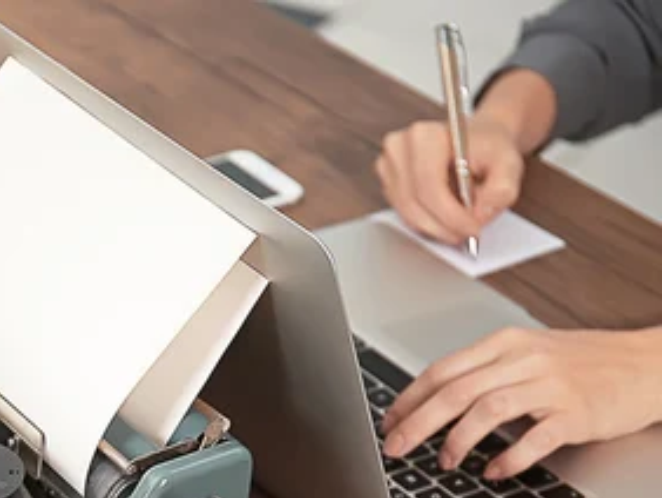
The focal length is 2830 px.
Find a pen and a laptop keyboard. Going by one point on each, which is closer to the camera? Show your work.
Pen: at (456, 111), depth ≈ 168.1 cm
Laptop keyboard: at (454, 489), depth ≈ 145.9 cm
Comparison: 145.9 < 168.1
Closer: laptop keyboard
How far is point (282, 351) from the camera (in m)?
1.352
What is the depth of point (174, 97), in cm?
188.1
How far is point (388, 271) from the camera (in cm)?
167.2
